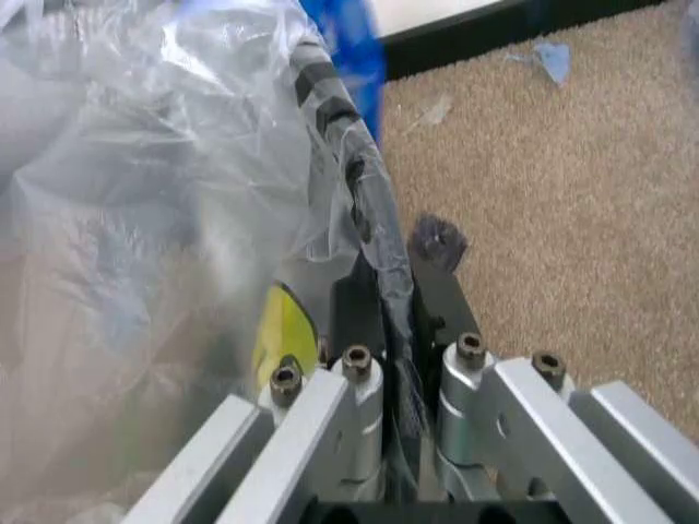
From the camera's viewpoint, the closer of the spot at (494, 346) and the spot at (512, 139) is the spot at (494, 346).
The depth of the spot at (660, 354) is 12.3 in.
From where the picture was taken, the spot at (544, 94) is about 16.9 in away.
